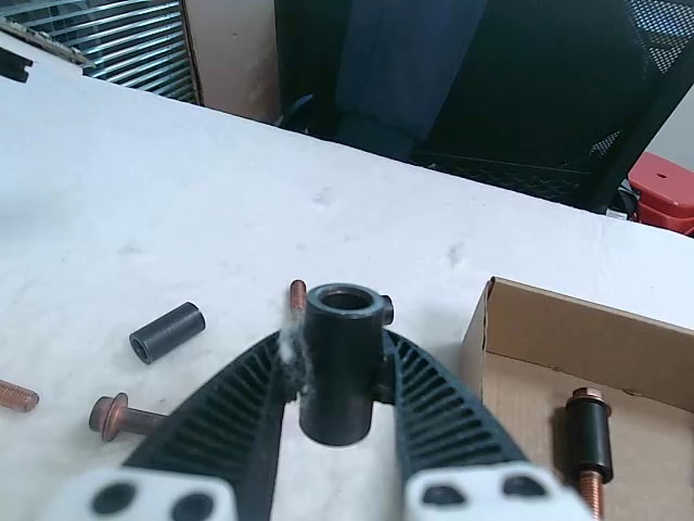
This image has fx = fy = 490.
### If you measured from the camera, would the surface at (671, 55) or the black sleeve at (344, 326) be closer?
black sleeve at (344, 326)

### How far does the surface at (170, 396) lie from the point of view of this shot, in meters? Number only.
0.235

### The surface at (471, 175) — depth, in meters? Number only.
0.752

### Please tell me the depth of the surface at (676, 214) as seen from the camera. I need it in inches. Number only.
52.4

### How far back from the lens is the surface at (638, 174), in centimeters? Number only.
136.9

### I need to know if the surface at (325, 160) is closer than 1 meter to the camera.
Yep

